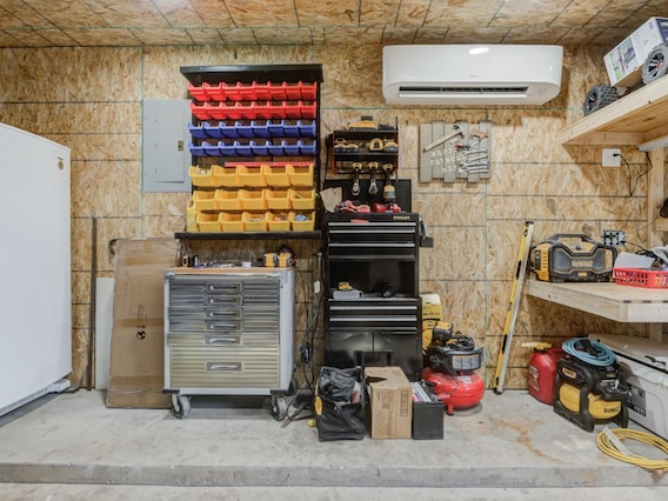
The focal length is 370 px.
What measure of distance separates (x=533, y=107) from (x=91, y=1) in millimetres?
3447

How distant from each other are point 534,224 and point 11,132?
3.94 m

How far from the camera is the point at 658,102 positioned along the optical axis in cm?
228

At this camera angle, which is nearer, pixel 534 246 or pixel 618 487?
pixel 618 487

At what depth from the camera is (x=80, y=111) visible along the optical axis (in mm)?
3232

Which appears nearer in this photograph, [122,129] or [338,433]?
[338,433]

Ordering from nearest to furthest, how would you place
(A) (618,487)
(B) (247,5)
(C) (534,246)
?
(A) (618,487)
(B) (247,5)
(C) (534,246)

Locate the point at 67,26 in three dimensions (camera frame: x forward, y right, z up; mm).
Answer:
(2898, -2049, 1723)

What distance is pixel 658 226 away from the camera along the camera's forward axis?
3052 mm

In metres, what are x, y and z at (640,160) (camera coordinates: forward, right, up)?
(3.11, 2.59, 0.76)

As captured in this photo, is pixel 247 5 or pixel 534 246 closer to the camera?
pixel 247 5

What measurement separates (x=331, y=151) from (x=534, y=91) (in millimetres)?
1669

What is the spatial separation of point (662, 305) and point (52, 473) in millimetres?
3535

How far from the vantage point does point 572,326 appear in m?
3.16

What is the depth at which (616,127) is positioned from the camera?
9.56ft

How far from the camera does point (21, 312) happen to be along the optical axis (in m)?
2.61

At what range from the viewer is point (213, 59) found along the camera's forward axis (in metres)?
3.17

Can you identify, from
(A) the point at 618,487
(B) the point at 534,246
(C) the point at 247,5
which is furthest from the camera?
(B) the point at 534,246

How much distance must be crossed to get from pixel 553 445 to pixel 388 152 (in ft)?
7.39

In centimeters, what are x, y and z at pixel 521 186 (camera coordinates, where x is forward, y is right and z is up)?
(315, 160, 55)

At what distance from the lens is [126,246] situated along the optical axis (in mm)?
2934

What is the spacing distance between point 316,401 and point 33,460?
1.65 m

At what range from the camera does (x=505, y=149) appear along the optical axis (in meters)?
3.14
